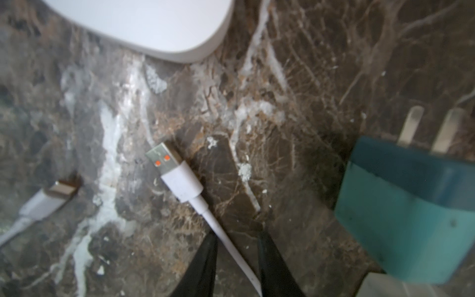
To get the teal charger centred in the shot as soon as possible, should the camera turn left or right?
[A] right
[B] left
A
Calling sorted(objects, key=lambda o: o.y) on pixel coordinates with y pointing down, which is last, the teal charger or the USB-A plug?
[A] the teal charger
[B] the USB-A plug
A
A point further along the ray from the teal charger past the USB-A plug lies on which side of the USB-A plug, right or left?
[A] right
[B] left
B
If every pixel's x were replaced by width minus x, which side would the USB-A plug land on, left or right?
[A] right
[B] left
A
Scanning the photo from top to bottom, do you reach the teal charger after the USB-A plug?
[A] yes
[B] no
A
